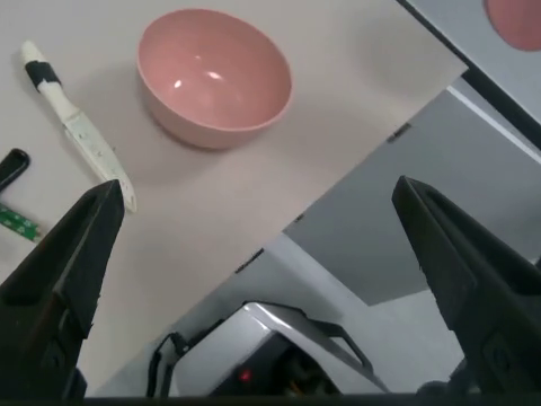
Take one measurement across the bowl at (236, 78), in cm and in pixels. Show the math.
Physical span ≈ 14.1 cm
Edge pixels: (141, 78), (291, 78)
Apparent span = 291 - 141 = 150 px
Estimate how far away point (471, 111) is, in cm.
59.2
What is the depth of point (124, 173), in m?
0.33
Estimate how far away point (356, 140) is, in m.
0.45
